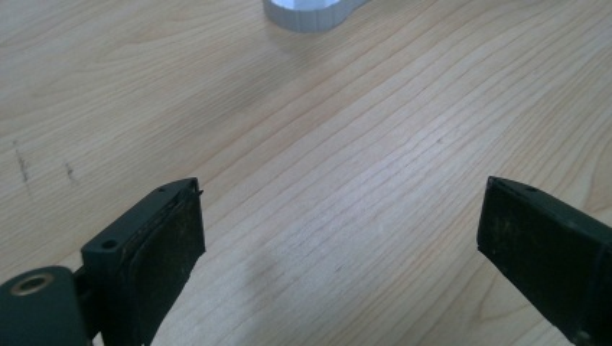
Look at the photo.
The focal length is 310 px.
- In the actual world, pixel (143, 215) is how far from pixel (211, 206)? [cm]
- 8.0 cm.
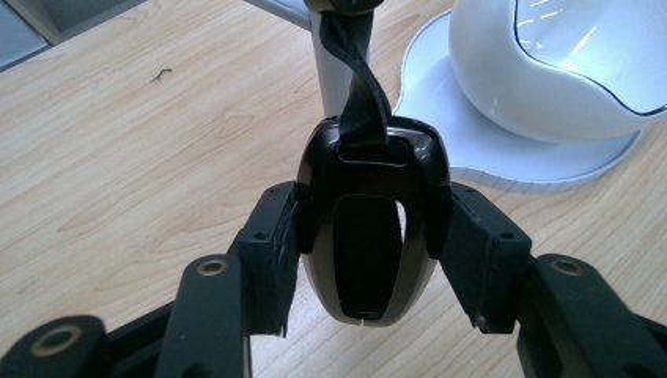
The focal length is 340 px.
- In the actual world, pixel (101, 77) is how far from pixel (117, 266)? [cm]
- 17.2 cm.
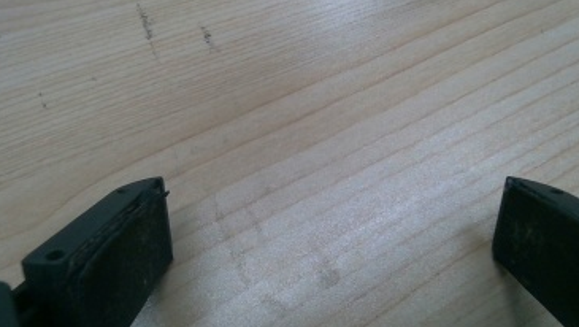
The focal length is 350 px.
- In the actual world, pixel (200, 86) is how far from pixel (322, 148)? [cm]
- 5.1 cm.
